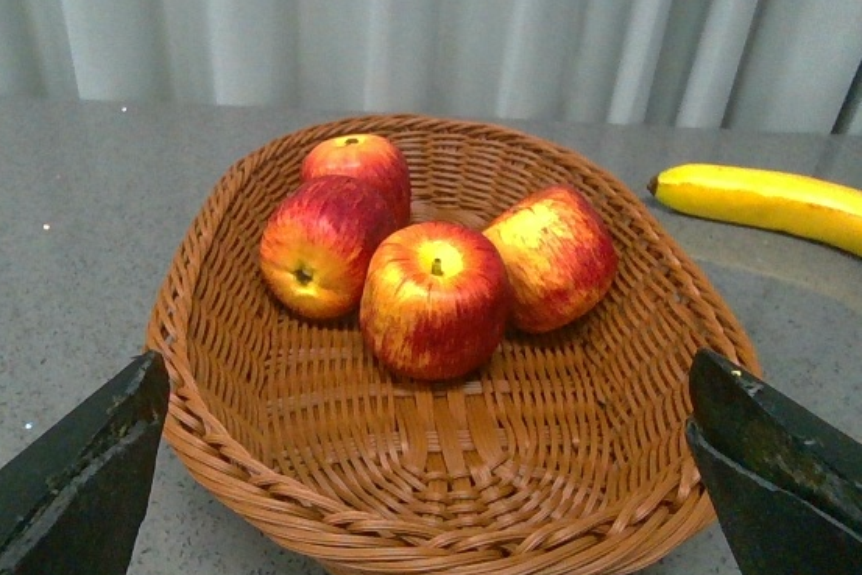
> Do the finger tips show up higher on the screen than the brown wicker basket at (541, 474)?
Yes.
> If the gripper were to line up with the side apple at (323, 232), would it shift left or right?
Left, no doubt.
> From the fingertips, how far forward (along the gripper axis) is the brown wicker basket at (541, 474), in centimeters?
It's 8.9 centimeters.
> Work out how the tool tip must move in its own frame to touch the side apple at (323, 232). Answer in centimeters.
The gripper should go 2.7 centimeters to the left, 8.1 centimeters down and 18.0 centimeters forward.
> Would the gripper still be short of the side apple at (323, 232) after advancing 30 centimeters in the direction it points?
No.
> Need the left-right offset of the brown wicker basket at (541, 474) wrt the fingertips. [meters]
About 0.063 meters to the right.
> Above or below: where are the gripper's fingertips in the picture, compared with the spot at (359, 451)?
The gripper's fingertips appear above the spot at (359, 451) in the picture.
